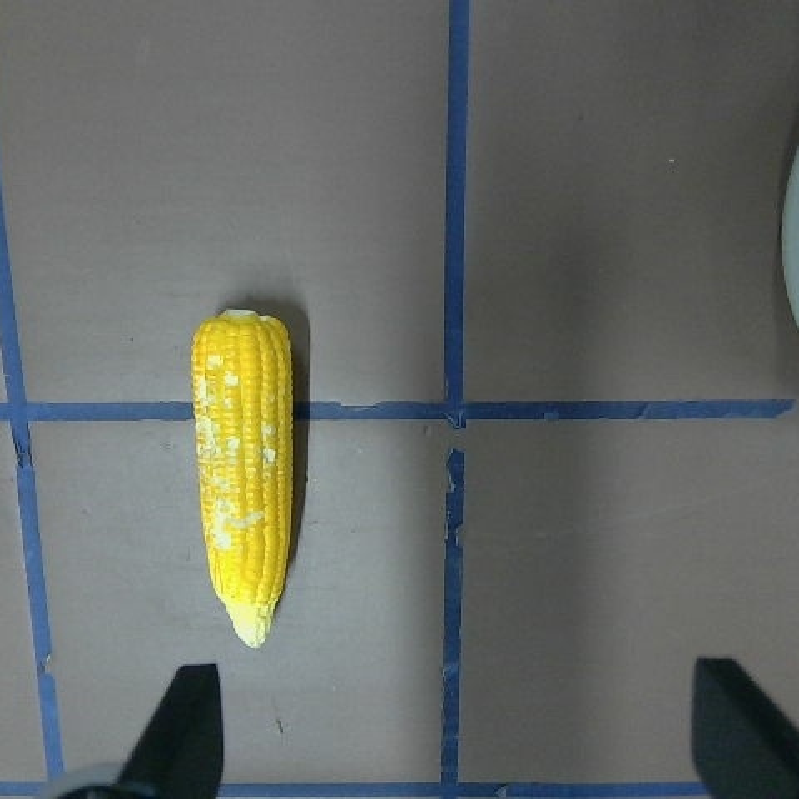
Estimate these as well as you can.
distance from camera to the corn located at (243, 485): 39cm
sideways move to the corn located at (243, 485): left by 9cm
